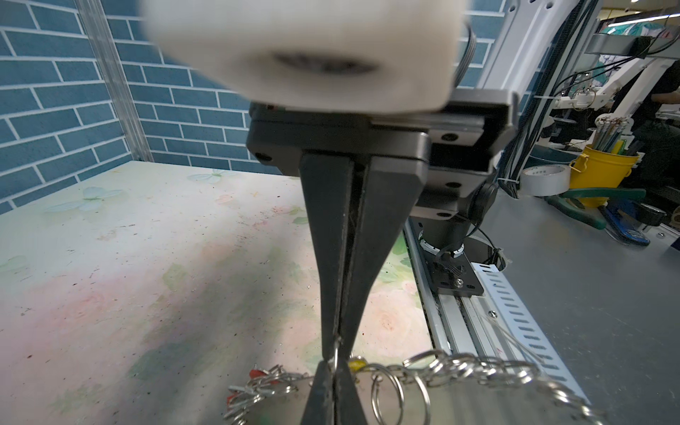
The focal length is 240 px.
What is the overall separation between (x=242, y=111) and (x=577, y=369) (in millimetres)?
745

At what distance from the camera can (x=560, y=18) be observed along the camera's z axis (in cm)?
25.4

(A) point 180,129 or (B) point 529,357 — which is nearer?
(B) point 529,357

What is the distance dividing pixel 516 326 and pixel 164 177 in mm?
724

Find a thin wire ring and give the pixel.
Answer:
[335,349]

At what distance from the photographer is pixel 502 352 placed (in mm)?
262

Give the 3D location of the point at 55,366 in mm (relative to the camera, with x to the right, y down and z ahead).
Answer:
(-263, 118, 226)

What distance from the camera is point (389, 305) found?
1.009 ft

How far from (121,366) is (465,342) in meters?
0.358

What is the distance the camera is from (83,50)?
53.9cm

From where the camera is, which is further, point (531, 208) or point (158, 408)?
point (531, 208)

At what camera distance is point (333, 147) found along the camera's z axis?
7.5 centimetres

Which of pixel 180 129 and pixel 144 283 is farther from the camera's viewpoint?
pixel 180 129

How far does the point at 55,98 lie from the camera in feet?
1.628

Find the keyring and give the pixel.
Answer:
(463, 368)

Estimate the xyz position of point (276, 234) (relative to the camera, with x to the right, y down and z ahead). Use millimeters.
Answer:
(-94, 4, 414)

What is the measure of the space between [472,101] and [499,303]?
0.336 m

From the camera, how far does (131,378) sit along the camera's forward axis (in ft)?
0.725

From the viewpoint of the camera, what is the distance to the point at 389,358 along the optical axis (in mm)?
251
